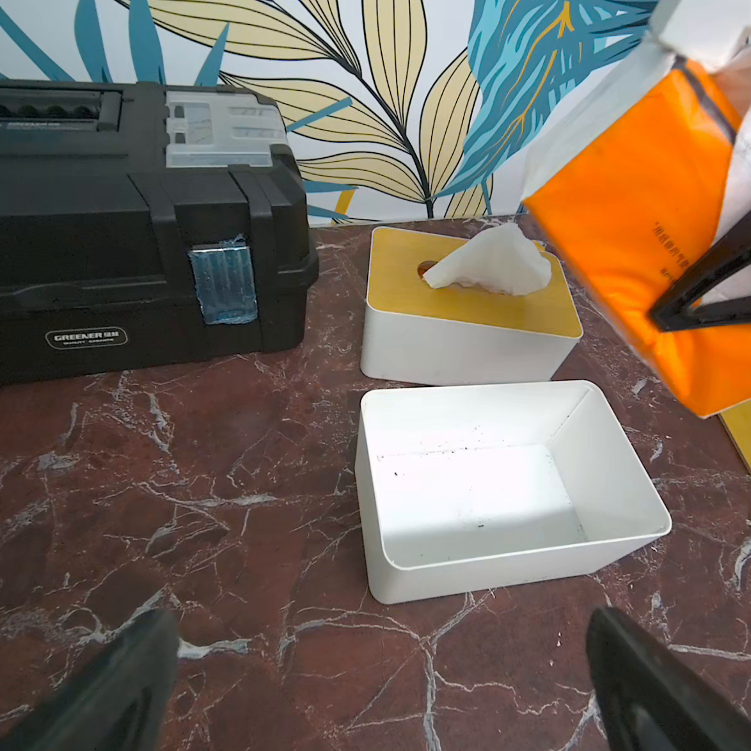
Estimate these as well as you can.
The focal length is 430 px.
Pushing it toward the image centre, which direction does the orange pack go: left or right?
Left
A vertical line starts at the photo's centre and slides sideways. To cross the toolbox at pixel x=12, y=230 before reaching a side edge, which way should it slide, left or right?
Left
